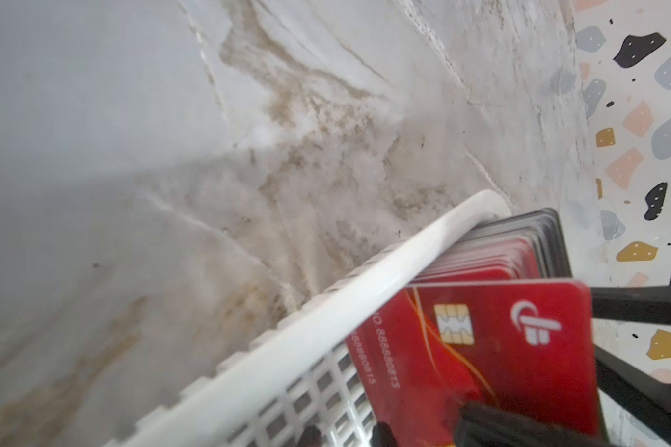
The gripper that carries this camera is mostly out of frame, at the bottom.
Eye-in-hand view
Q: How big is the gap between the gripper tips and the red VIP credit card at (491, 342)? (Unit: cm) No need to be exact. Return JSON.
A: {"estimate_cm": 5}
